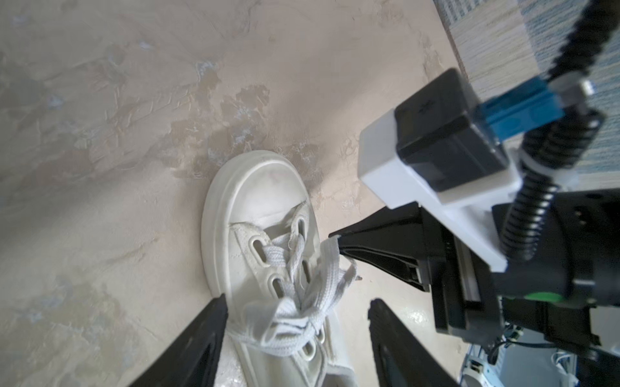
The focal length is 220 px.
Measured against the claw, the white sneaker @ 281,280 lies left.
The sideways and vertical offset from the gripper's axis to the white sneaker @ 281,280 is 11 millimeters to the left and 41 millimeters down.
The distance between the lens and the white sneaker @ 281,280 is 160 millimeters.
